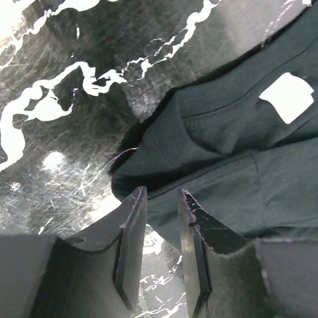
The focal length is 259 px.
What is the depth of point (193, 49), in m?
0.154
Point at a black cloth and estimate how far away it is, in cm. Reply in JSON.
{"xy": [297, 165], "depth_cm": 21.2}
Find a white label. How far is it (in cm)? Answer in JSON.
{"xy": [287, 97], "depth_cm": 18.6}
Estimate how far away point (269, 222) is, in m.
0.231
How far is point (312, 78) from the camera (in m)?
0.193
